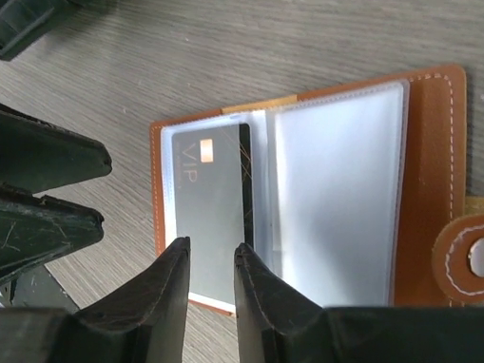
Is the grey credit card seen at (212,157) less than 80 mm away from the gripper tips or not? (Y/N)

Y

